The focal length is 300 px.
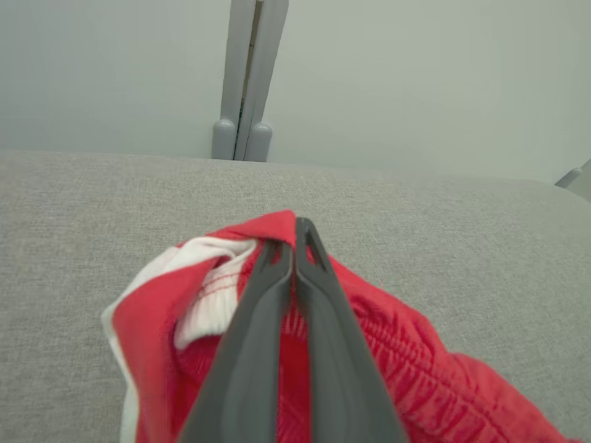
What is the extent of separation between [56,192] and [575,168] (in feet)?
3.987

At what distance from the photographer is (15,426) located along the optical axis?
0.116 m

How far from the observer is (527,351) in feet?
0.715

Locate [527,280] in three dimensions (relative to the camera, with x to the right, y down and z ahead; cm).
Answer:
(20.7, 5.3, 27.1)

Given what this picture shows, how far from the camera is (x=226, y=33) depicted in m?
0.420

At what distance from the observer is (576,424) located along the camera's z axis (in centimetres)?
19.2

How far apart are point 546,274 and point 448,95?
0.434 meters

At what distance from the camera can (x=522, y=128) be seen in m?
0.707

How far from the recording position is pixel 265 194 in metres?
0.255

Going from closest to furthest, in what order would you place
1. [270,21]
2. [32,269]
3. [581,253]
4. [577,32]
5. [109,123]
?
[32,269]
[581,253]
[270,21]
[109,123]
[577,32]

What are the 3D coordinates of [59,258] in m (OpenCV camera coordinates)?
(-0.137, 0.022, 0.166)

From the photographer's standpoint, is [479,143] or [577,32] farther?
[479,143]

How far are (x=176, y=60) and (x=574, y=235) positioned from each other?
0.576m

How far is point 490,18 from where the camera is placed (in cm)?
48.7

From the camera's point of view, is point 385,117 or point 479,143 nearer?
point 385,117

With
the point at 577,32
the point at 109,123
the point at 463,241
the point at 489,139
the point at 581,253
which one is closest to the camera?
the point at 463,241

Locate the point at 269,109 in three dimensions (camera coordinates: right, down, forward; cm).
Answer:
(-4.6, -20.5, 53.5)

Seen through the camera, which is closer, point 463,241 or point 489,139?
point 463,241

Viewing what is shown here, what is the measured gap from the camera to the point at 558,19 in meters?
0.510

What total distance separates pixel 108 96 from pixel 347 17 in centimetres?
39.0

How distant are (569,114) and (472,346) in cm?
80.4

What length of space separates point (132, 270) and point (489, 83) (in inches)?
27.79

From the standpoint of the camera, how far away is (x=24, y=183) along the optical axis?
0.642ft
